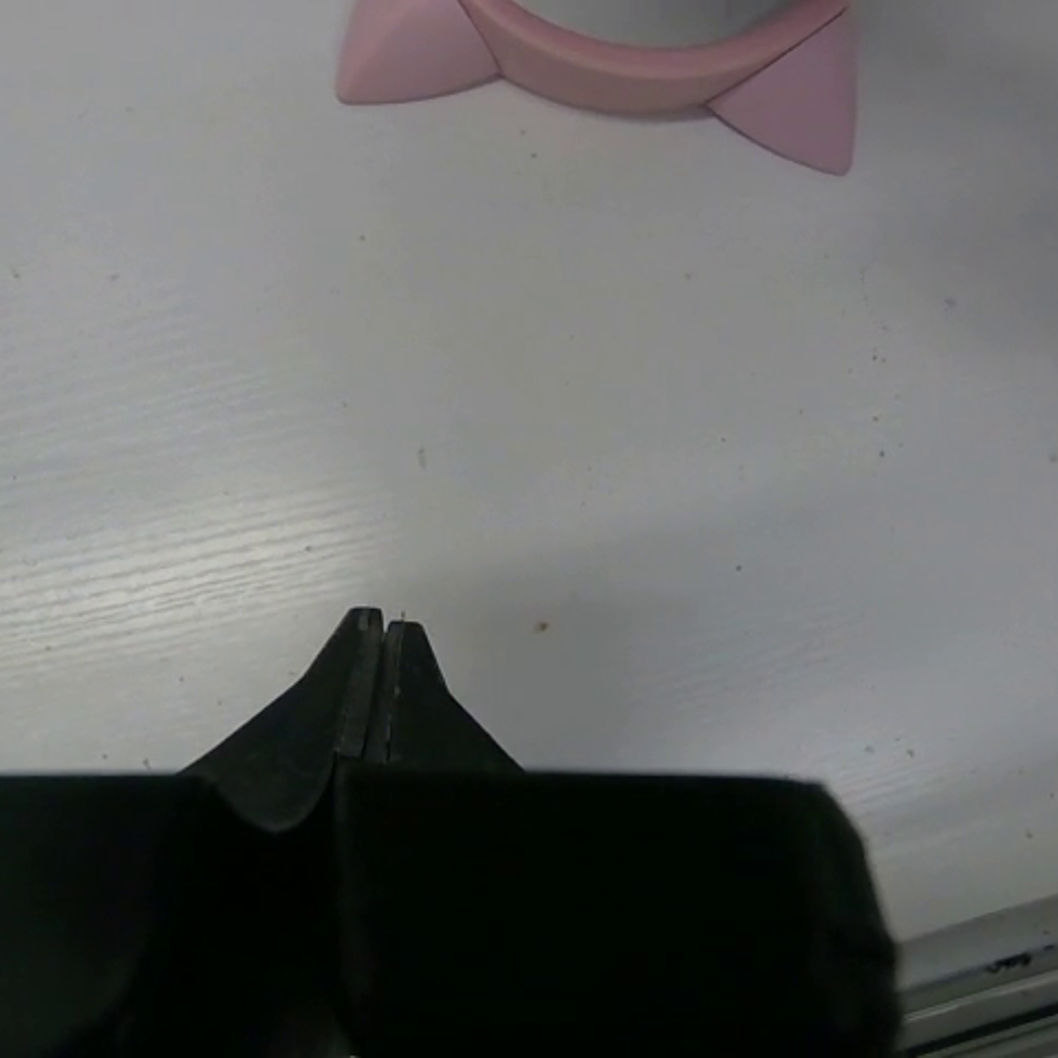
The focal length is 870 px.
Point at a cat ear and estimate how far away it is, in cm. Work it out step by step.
Location: (411, 49)
Endpoints: (342, 51), (490, 51)
Apparent size = 490 - 342 = 148 px
Physical size ≈ 4.7 cm
Distance from the camera = focal length × physical size / apparent size = 870 × 4.7 / 148 = 27.6 cm
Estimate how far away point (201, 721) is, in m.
0.260
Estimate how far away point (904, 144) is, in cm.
28.9
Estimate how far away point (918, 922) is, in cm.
26.4
